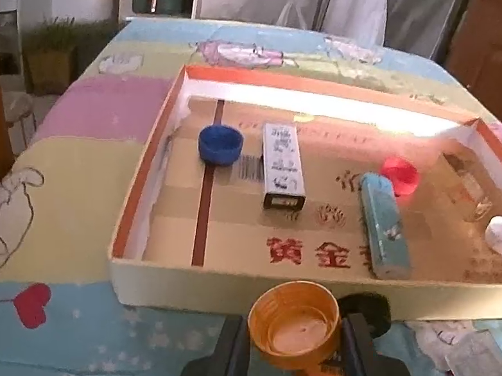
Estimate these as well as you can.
(1) The shallow orange-rimmed box @ [192, 269] is how far from the blue cap @ [221, 142]? Round it. Tell me briefly.
Solution: Best guess: 0.12 m.
(2) Say which is more distant from the camera: the blue cap @ [221, 142] or the orange lid @ [295, 321]. Tell me briefly.
Solution: It's the blue cap.
(3) What's the grasp width for the blue cap @ [221, 142]? Round it. Tell me briefly.
Solution: Approximately 0.03 m.
